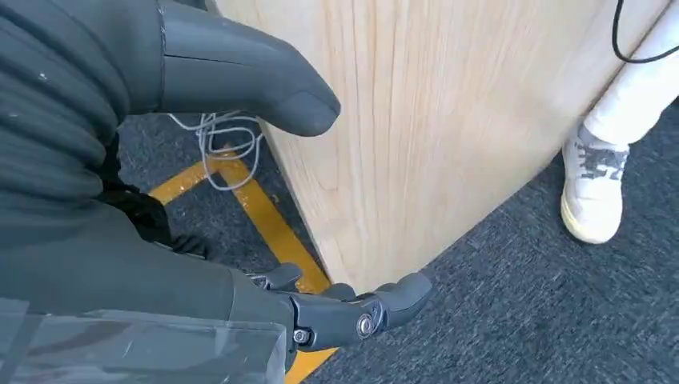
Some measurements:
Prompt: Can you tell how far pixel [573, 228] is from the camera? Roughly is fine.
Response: about 72 centimeters

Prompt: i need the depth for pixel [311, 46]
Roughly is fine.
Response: about 17 centimeters

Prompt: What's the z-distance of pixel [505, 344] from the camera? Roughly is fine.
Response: about 64 centimeters

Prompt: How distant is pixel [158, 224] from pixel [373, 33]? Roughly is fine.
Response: about 30 centimeters

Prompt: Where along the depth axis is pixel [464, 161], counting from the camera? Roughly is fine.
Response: about 42 centimeters

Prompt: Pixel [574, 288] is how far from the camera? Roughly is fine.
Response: about 68 centimeters

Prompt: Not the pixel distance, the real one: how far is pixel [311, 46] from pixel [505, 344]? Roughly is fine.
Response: about 67 centimeters

